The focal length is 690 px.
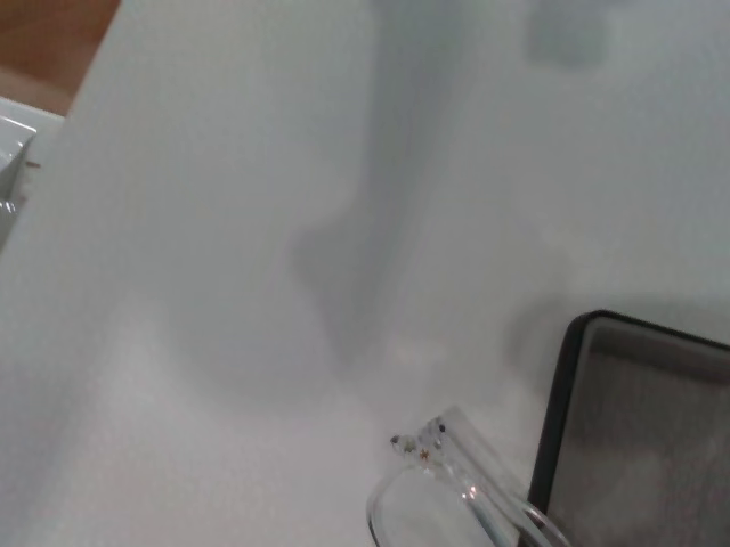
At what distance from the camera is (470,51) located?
0.27m

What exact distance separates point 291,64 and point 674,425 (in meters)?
0.19

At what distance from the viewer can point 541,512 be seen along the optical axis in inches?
9.55

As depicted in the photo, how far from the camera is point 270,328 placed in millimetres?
244

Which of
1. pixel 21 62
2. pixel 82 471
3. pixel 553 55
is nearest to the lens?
pixel 82 471

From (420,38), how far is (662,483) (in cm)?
18.6

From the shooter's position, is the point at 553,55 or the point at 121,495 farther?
the point at 553,55

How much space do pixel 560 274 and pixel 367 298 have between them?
7.3cm

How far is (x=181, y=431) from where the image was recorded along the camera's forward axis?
9.29 inches

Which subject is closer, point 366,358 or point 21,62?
point 366,358

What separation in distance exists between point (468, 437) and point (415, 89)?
13.0 cm

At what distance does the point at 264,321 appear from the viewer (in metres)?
0.24

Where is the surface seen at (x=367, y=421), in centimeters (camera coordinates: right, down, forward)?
(-0.2, 5.1, 24.4)

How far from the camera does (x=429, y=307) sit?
9.91 inches

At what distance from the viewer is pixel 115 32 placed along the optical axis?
0.819 feet

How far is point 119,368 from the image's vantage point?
236mm

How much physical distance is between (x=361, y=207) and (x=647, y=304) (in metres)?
0.11

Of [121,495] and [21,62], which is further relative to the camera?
[21,62]

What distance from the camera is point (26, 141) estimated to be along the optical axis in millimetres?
616

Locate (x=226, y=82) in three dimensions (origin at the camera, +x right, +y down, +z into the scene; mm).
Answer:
(-53, -70, 252)

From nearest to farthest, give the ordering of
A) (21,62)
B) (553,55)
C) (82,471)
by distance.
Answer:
1. (82,471)
2. (553,55)
3. (21,62)

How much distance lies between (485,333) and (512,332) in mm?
10

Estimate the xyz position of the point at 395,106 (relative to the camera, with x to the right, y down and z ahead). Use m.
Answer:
(0.008, -0.063, 0.259)
